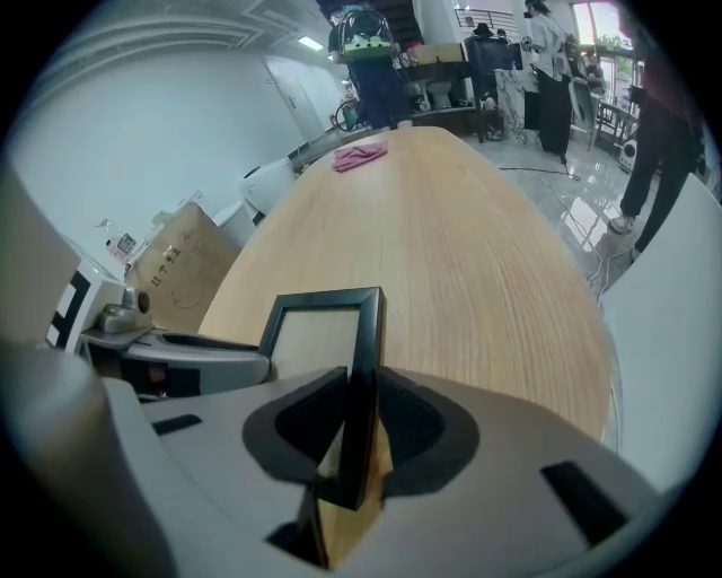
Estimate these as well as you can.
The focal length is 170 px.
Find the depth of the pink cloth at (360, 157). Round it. 14 in
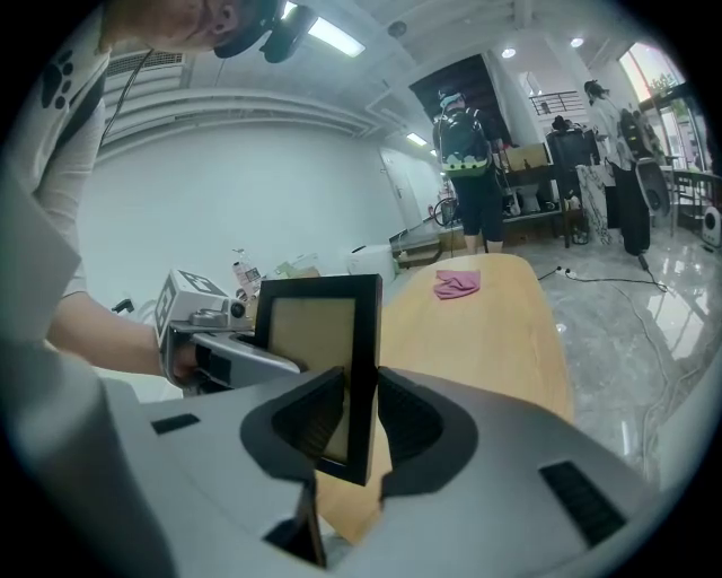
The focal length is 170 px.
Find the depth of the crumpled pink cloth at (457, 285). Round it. 21 in
